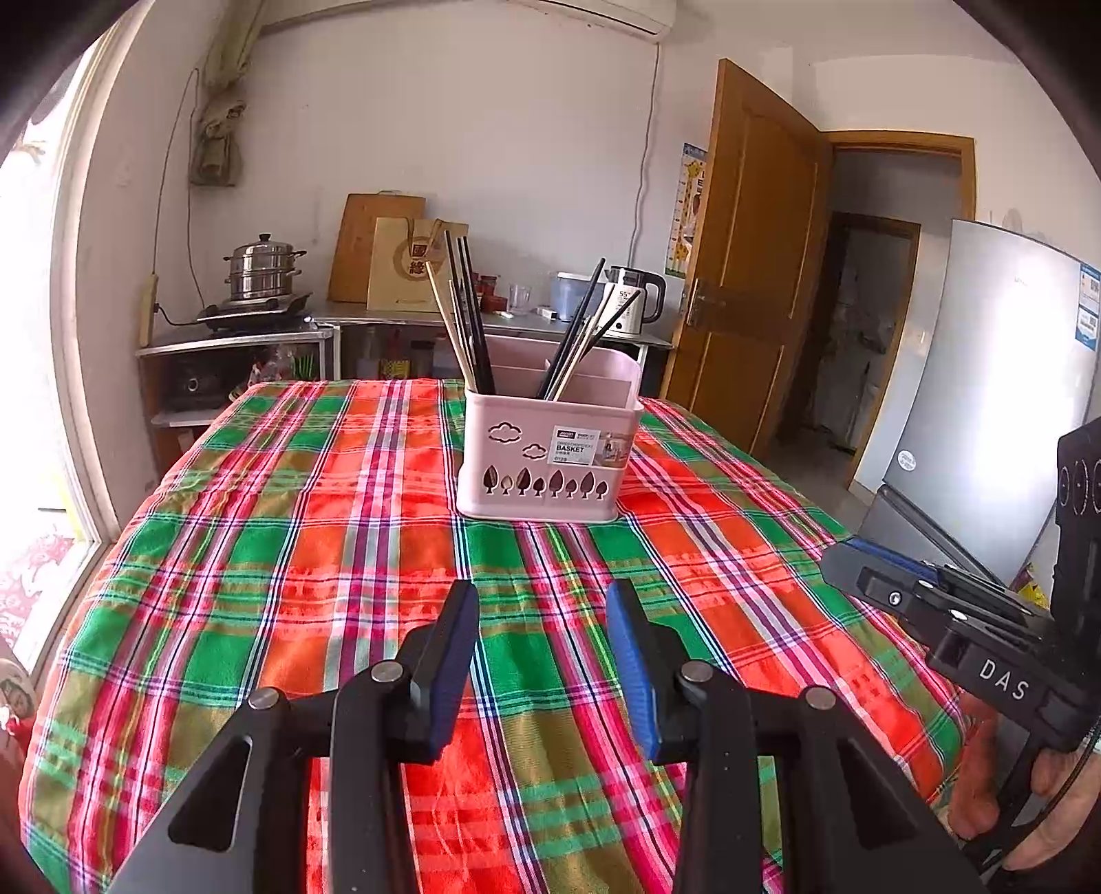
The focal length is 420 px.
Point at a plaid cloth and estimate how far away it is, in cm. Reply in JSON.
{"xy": [284, 560], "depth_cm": 26.4}
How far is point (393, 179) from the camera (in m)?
1.229
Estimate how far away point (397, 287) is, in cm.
121.5
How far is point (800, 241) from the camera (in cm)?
137.8
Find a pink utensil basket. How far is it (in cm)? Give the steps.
Location: (537, 461)
Endpoints: (465, 425), (632, 440)
Size in pixels = sqrt((632 - 465)**2 + (440 - 425)**2) = 168 px
Physical size ~ 13.8 cm
Depth = focal length * physical size / size in pixels = 420 * 13.8 / 168 = 34.5 cm
